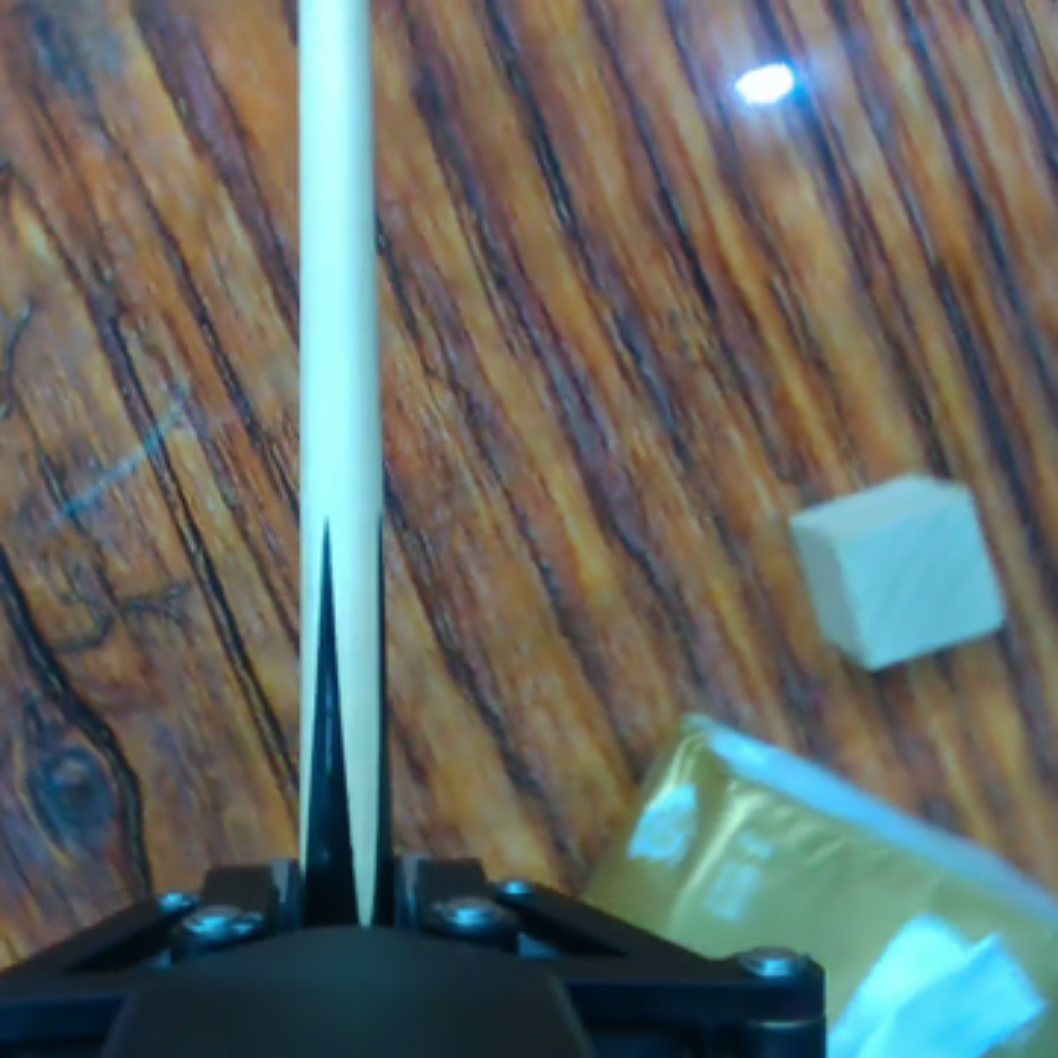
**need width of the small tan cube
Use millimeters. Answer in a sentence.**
My estimate is 40 millimetres.

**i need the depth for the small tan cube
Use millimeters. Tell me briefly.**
Close to 281 millimetres.

